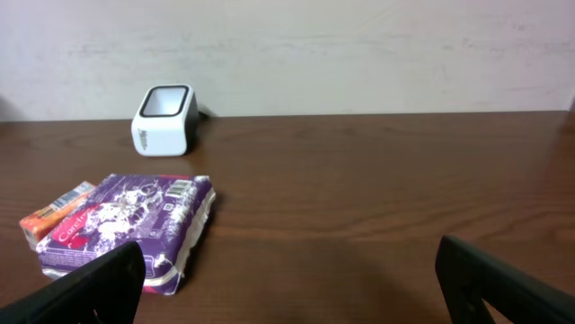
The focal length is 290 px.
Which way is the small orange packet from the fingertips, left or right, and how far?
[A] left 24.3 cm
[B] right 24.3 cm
A
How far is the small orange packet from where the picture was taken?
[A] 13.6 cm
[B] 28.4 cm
B
